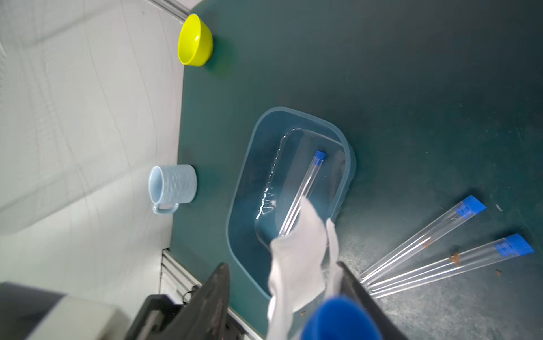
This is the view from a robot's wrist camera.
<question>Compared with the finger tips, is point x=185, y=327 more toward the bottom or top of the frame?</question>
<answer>bottom</answer>
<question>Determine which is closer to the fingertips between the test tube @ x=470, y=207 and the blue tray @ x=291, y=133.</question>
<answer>the test tube</answer>
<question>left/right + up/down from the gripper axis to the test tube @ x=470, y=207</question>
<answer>right by 19.5 cm, then down by 3.3 cm</answer>
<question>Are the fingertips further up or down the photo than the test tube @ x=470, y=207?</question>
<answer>down</answer>
